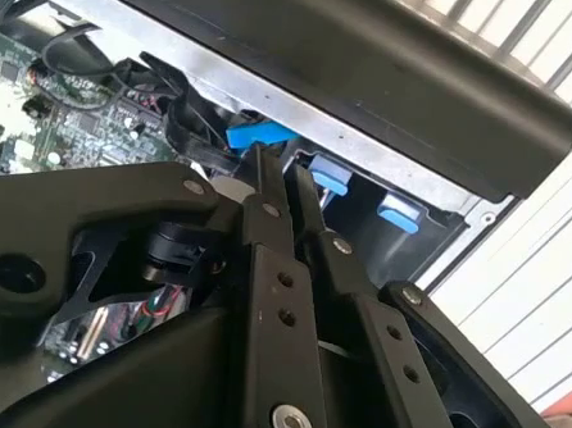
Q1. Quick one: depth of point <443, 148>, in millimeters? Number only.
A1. 171

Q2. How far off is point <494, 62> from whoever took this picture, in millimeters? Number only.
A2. 166

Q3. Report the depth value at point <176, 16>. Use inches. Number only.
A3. 6.0

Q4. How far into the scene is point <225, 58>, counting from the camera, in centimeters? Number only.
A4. 16.0

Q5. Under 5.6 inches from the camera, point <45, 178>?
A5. yep

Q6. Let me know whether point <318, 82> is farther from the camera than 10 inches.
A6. nope

